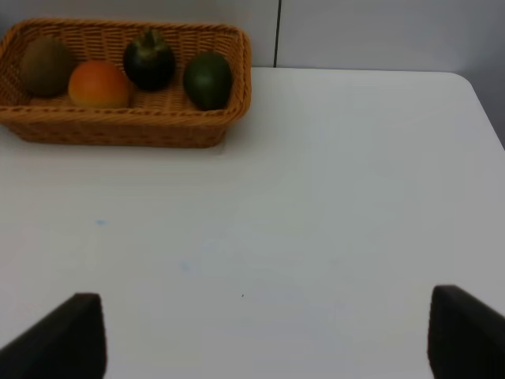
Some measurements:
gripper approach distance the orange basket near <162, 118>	0.376 meters
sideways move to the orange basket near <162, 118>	0.094 meters to the left
